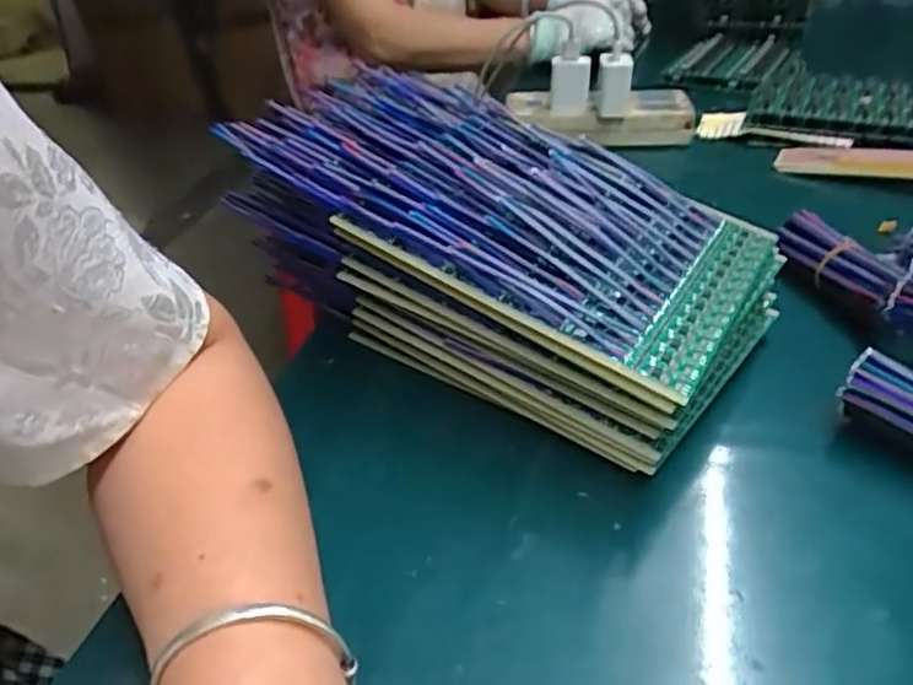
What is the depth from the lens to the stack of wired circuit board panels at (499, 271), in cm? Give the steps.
Edge pixels: (217, 126), (737, 372)
Real size parallel to the image plane ≈ 34.3 cm
Apparent size = √((737 − 217)² + (372 − 126)²) = 575 px
Focal length ≈ 680 px
Depth = focal length × real size / apparent size = 680 × 34.3 / 575 = 40.6 cm
